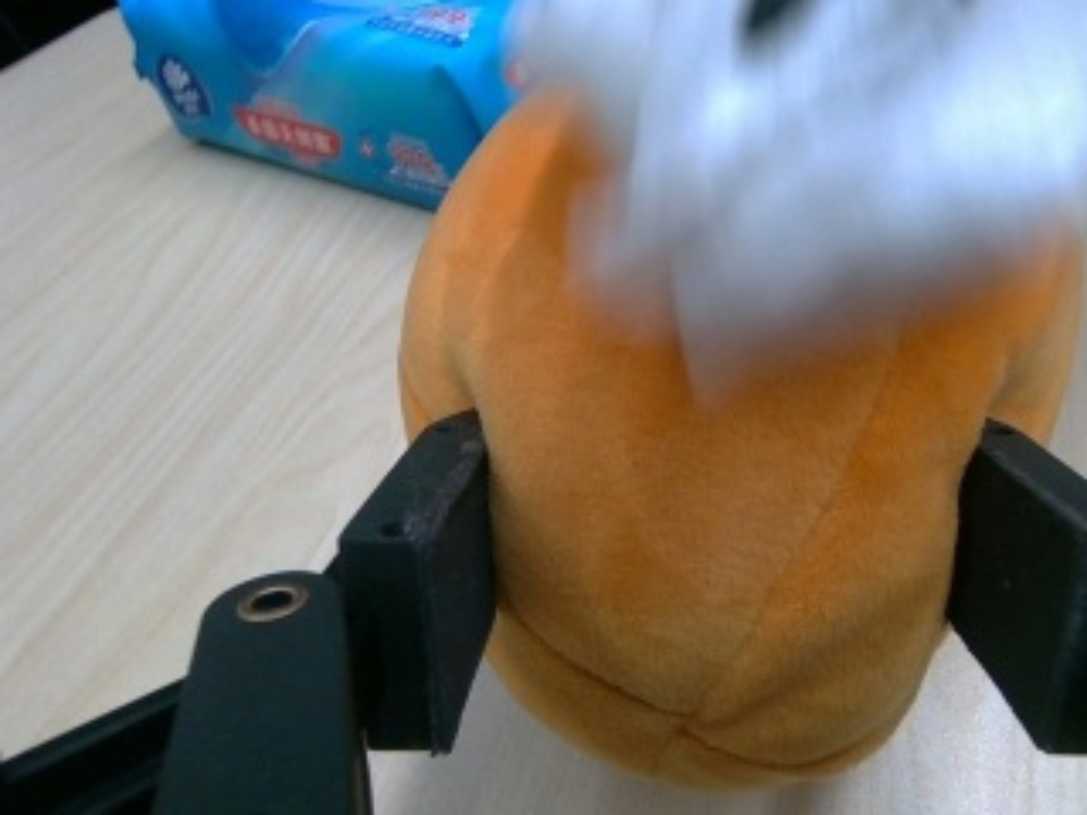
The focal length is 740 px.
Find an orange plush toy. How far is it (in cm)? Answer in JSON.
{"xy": [725, 514], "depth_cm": 7.8}
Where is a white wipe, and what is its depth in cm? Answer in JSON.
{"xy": [861, 147], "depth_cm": 5.3}
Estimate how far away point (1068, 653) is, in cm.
7.2
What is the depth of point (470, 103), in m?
0.242
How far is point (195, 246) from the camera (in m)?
0.292
